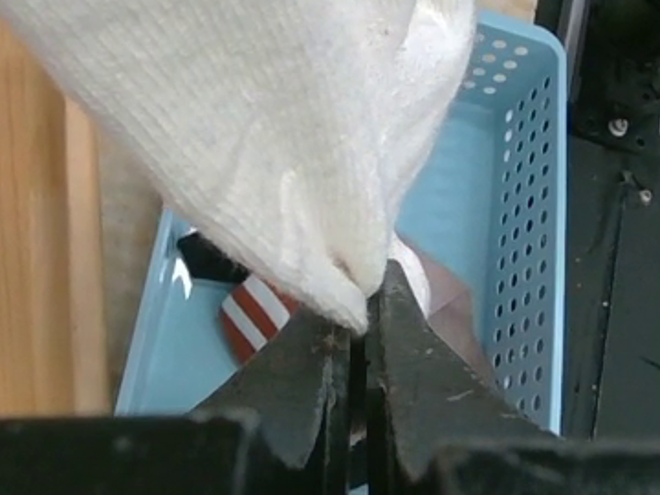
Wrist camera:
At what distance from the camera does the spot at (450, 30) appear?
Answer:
4.8 in
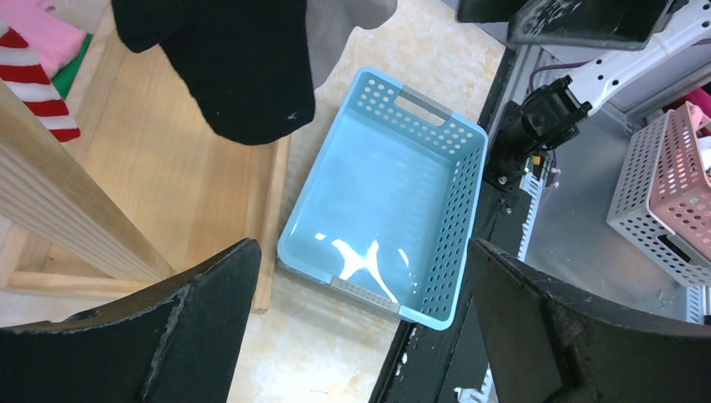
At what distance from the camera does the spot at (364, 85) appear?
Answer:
20.1 in
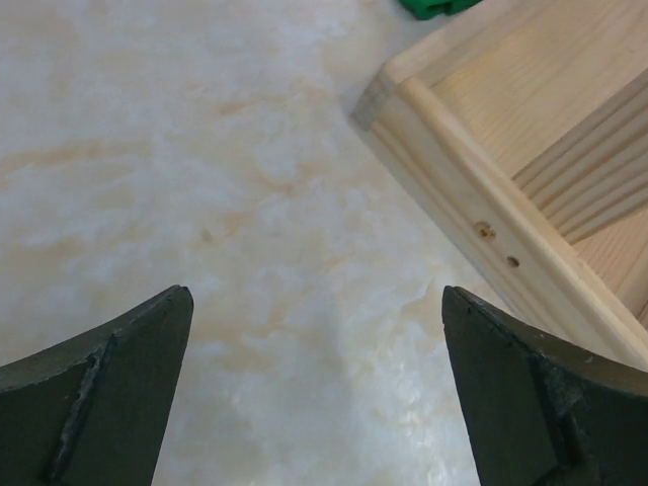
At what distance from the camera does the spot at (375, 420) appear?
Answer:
8.8 in
